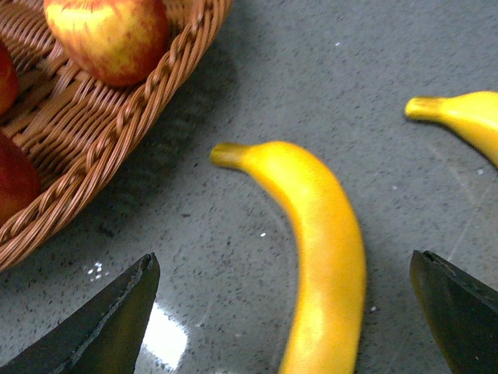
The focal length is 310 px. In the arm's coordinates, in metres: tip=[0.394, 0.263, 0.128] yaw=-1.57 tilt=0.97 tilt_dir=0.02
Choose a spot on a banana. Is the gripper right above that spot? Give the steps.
Banana: pixel (324, 338)
Where the gripper would land: (265, 296)
Offset right in the picture ≈ 0.027 m
Offset up in the picture ≈ -0.023 m
Picture right, in the arm's axes = (cos(yaw), sin(yaw)) = (cos(-1.57), sin(-1.57)) = (0.001, -1.000)
Picture up, in the arm's axes = (-sin(yaw), cos(yaw)) = (1.000, 0.001)
Move = offset right × picture right + offset up × picture up = 0.027 × (0.001, -1.000) + (-0.023) × (1.000, 0.001) = (-0.023, -0.027) m
New position = tip + move = (0.394, 0.263) + (-0.023, -0.027) = (0.371, 0.236) m
Distance to move = √((-0.023)² + (-0.027)²) = 0.035 m
Lined up (within 0.02 m)? 0.035 ≥ 0.02, so no
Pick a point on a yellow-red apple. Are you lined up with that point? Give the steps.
Yellow-red apple: pixel (9, 82)
Where the gripper would land: (265, 296)
Offset right in the picture ≈ -0.163 m
Offset up in the picture ≈ 0.120 m
Picture right, in the arm's axes = (cos(yaw), sin(yaw)) = (cos(-1.57), sin(-1.57)) = (0.001, -1.000)
Picture up, in the arm's axes = (-sin(yaw), cos(yaw)) = (1.000, 0.001)
Move = offset right × picture right + offset up × picture up = -0.163 × (0.001, -1.000) + 0.120 × (1.000, 0.001) = (0.120, 0.163) m
New position = tip + move = (0.394, 0.263) + (0.120, 0.163) = (0.514, 0.426) m
Distance to move = √(0.120² + 0.163²) = 0.202 m
Lined up (within 0.02 m)? 0.202 ≥ 0.02, so no
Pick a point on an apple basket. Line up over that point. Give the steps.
Apple basket: pixel (76, 126)
Where the gripper would land: (265, 296)
Offset right in the picture ≈ -0.127 m
Offset up in the picture ≈ 0.102 m
Picture right, in the arm's axes = (cos(yaw), sin(yaw)) = (cos(-1.57), sin(-1.57)) = (0.001, -1.000)
Picture up, in the arm's axes = (-sin(yaw), cos(yaw)) = (1.000, 0.001)
Move = offset right × picture right + offset up × picture up = -0.127 × (0.001, -1.000) + 0.102 × (1.000, 0.001) = (0.102, 0.127) m
New position = tip + move = (0.394, 0.263) + (0.102, 0.127) = (0.496, 0.390) m
Distance to move = √(0.102² + 0.127²) = 0.163 m
Already lined up (within 0.02 m)? 0.163 ≥ 0.02, so no
